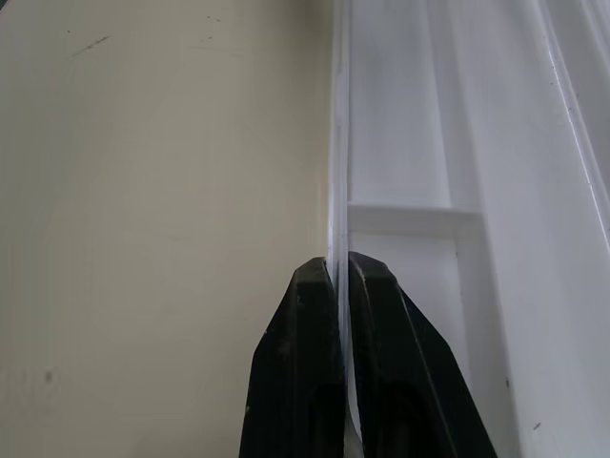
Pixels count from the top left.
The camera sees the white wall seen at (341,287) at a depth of 3 inches.
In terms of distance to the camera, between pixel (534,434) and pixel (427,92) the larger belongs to pixel (427,92).
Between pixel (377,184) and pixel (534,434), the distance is 3 inches.
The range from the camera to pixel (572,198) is 5 inches.
